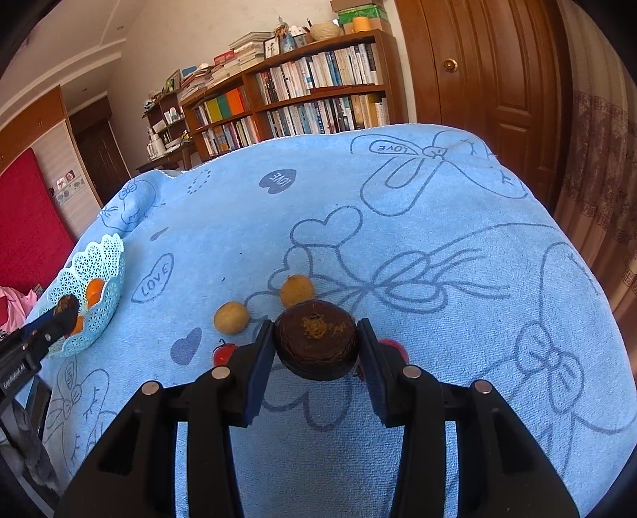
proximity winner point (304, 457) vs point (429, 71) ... point (304, 457)
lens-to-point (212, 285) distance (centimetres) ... 22.8
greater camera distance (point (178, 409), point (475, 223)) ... point (475, 223)
